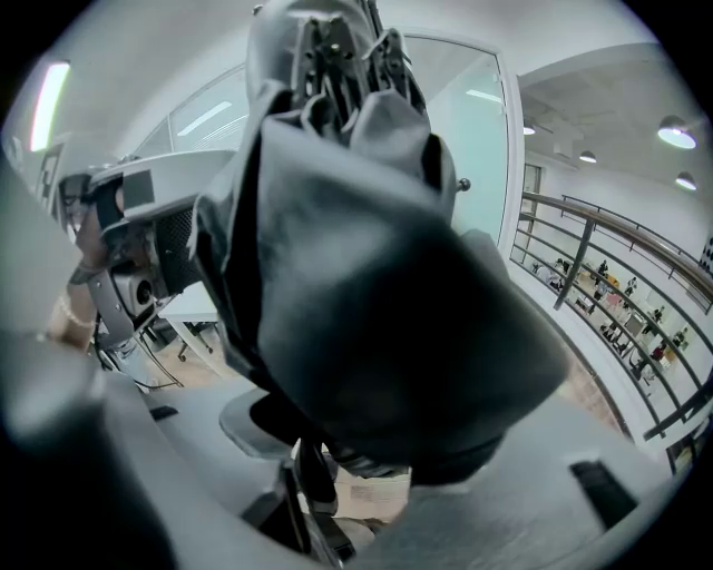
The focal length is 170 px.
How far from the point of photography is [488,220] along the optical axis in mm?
1480

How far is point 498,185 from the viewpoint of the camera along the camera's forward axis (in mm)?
1218

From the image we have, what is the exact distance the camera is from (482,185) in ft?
4.64

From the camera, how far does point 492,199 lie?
1343mm

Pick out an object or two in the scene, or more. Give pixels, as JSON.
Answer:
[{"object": "folded black umbrella", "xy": [379, 278]}]

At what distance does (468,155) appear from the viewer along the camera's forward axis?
1460mm

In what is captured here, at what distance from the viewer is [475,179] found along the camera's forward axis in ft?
4.90
